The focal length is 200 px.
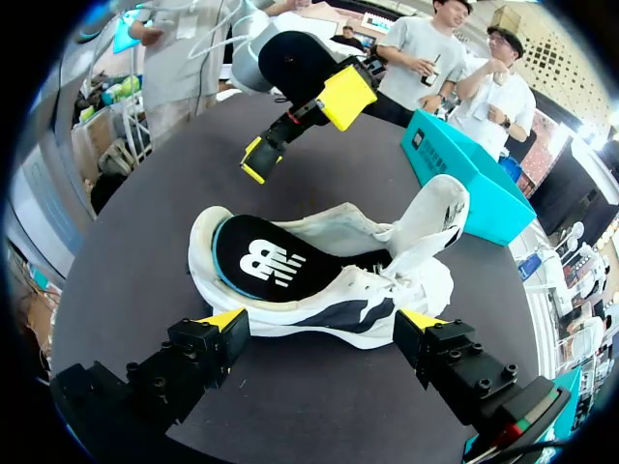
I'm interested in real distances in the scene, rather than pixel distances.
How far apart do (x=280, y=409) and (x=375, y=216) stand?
306mm

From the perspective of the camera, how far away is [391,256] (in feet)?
0.551

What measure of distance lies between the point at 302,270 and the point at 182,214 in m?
0.216

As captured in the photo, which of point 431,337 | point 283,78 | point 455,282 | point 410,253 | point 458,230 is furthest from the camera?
point 455,282

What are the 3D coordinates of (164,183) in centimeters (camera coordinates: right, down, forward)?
(-28.0, -9.7, 27.0)

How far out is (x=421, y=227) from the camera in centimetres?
14.1

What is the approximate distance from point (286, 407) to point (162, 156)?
1.615 ft

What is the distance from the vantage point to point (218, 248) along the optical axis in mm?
114

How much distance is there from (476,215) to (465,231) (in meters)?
0.055

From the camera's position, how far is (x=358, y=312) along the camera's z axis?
153mm

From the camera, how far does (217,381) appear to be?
61 mm

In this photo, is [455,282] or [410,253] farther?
[455,282]

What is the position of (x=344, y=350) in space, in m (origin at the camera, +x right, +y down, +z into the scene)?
(0.023, 0.121, 0.194)

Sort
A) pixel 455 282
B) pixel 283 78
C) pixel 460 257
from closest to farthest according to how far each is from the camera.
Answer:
1. pixel 283 78
2. pixel 455 282
3. pixel 460 257

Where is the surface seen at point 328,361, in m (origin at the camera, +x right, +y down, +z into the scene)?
(0.005, 0.128, 0.183)

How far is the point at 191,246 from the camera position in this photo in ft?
0.356

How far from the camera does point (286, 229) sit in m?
0.166

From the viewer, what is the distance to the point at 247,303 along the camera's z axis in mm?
124

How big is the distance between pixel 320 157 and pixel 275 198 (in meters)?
0.167

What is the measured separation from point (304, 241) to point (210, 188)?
21.9 centimetres

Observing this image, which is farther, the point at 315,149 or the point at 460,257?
the point at 315,149

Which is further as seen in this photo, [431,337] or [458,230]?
[458,230]

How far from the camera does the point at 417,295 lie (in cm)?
17.8
